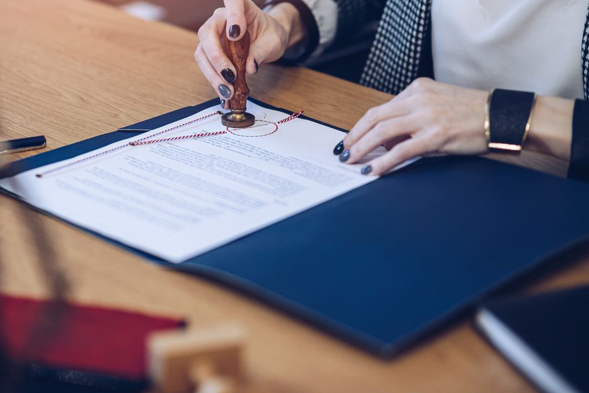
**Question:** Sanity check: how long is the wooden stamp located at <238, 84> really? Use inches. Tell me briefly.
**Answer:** Probably 3.5 in.

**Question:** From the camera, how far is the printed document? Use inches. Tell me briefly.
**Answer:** Roughly 31.1 in from the viewpoint.

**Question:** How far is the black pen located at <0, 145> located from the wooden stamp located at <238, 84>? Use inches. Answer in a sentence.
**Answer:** It comes to 8.9 in.

